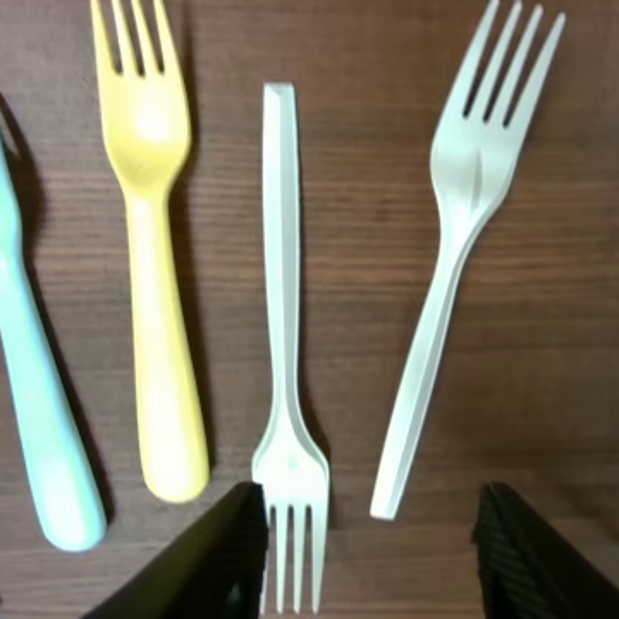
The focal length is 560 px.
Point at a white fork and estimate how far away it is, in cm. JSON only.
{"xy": [291, 470], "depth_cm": 19.3}
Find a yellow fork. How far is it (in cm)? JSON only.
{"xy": [145, 109], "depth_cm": 16.4}
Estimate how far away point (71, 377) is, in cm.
18.7
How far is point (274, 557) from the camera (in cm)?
20.4
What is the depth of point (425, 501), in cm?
20.1
